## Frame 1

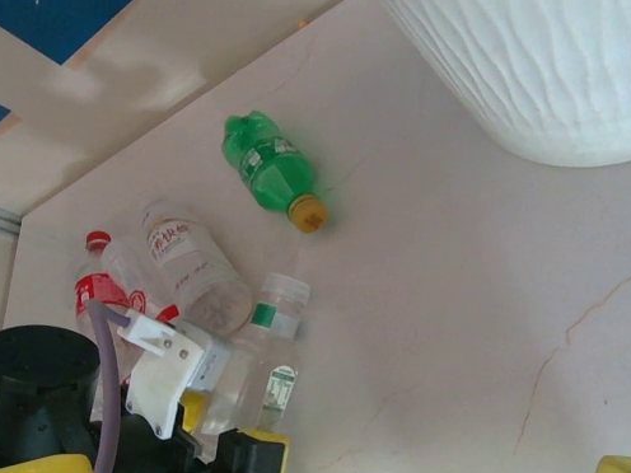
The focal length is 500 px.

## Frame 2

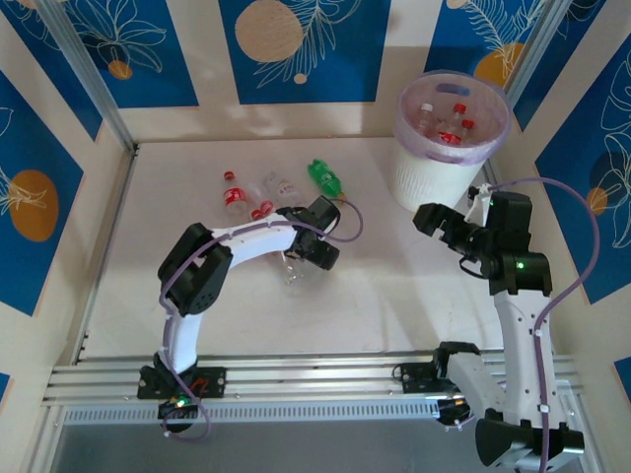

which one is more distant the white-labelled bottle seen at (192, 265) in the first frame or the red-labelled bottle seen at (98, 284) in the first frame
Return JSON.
{"estimate": "red-labelled bottle"}
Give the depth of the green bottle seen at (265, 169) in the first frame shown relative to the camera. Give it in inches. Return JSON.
{"estimate_in": 17.8}
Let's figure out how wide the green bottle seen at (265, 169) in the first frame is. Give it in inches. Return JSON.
{"estimate_in": 2.3}
